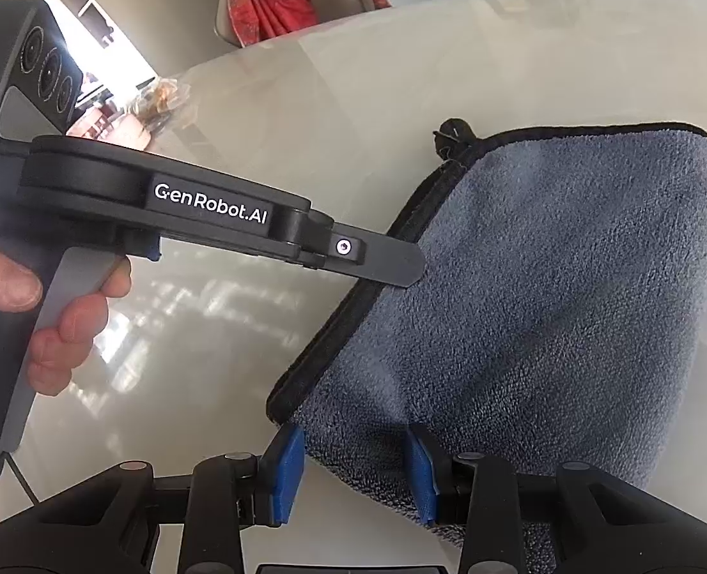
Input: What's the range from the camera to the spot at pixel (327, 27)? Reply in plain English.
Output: Its depth is about 57.0 cm.
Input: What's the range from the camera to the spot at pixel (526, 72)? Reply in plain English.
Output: Its depth is about 29.4 cm.
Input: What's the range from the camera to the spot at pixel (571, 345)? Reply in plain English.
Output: Its depth is about 14.0 cm.
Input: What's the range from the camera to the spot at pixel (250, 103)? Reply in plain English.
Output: Its depth is about 51.2 cm.
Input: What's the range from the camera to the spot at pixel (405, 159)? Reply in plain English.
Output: Its depth is about 29.2 cm.
